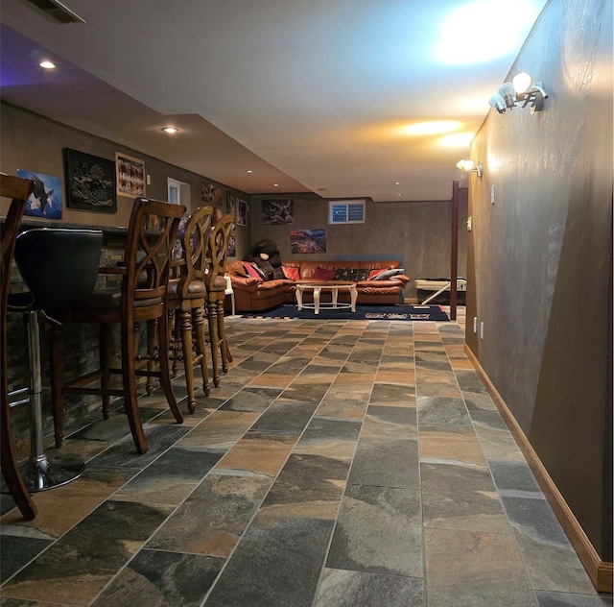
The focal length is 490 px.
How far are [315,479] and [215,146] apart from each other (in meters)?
5.29

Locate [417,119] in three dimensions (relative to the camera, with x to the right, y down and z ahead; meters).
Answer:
(0.94, -1.56, 4.20)

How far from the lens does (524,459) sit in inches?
83.6

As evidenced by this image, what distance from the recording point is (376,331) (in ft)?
19.8

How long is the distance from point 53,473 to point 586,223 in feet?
6.96

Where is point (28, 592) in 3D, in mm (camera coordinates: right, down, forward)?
(-731, 756, 1295)

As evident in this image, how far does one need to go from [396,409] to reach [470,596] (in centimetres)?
160

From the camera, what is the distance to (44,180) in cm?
504

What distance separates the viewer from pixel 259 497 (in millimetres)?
1800

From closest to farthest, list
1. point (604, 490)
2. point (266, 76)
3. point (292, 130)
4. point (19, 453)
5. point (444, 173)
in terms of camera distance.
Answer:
point (604, 490) < point (19, 453) < point (266, 76) < point (292, 130) < point (444, 173)

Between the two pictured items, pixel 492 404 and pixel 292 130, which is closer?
pixel 492 404

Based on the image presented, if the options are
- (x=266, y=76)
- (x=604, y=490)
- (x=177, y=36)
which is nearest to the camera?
(x=604, y=490)

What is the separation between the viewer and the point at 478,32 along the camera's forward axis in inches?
99.3

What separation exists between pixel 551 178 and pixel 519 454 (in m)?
1.18

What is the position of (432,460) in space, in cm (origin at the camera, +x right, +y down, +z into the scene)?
(54, 68, 213)

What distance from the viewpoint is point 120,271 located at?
7.12 feet

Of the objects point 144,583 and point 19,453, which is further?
point 19,453

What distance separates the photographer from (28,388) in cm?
190

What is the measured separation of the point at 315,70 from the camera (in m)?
3.08

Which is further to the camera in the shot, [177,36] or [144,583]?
[177,36]

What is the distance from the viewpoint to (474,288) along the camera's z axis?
424 centimetres

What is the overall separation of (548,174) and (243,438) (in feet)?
5.82

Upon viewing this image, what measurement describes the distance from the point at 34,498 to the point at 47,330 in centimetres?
92
